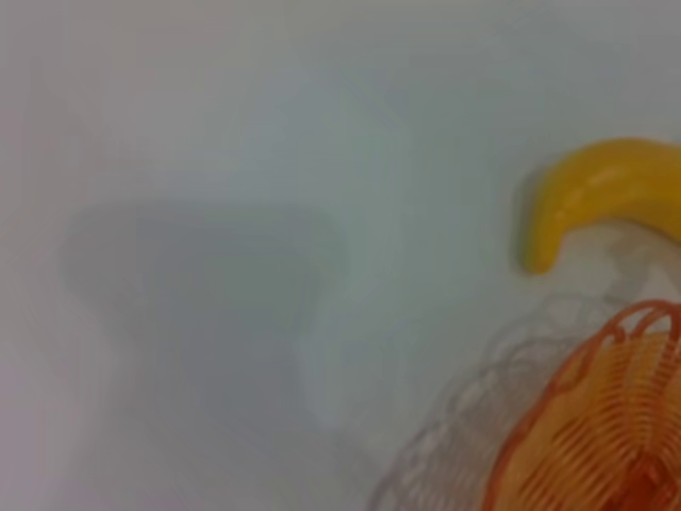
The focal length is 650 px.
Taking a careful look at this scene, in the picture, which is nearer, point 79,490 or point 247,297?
point 79,490

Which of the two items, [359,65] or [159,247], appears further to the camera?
[359,65]

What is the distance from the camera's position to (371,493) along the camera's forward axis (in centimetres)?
25.4

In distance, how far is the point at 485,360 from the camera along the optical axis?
0.986ft

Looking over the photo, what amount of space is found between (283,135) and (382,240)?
0.243 ft

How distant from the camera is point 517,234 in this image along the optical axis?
13.56 inches

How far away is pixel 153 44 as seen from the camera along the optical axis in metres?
0.333

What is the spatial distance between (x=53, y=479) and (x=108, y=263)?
0.086 metres

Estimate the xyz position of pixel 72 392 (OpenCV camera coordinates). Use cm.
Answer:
(-9.6, 4.9, 24.1)

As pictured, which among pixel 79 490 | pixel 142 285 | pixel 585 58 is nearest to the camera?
pixel 79 490

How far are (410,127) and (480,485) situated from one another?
191 mm

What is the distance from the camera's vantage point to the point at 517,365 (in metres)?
0.303

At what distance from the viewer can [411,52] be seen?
39.1 centimetres

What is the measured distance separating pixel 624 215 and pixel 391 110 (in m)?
0.139

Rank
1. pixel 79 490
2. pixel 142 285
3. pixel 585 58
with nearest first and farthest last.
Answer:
pixel 79 490
pixel 142 285
pixel 585 58

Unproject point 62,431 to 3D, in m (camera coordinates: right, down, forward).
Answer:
(-0.097, 0.062, 0.234)

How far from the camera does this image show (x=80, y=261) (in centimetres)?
26.6

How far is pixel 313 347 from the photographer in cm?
27.9

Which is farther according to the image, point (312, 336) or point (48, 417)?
point (312, 336)

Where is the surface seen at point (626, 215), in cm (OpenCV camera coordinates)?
(15.9, -2.3, 35.5)

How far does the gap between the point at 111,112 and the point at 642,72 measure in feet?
1.166

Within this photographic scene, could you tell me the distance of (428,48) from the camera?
397 millimetres

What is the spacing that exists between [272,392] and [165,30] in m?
0.199
